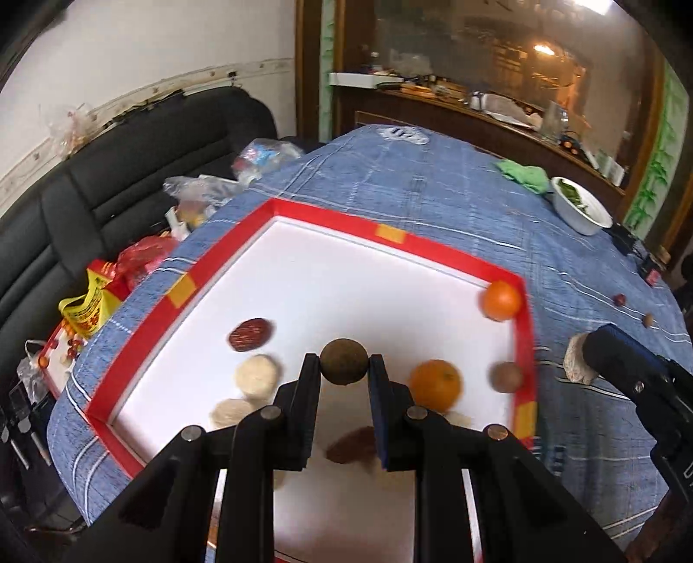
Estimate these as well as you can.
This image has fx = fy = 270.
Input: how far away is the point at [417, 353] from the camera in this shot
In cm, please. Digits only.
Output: 17.4
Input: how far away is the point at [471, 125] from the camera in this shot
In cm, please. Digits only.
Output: 64.2
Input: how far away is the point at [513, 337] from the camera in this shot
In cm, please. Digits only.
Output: 18.3
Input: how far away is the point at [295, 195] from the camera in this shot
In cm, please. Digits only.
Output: 30.2
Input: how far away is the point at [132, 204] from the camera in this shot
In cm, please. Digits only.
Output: 64.9
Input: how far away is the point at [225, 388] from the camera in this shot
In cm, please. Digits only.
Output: 14.8
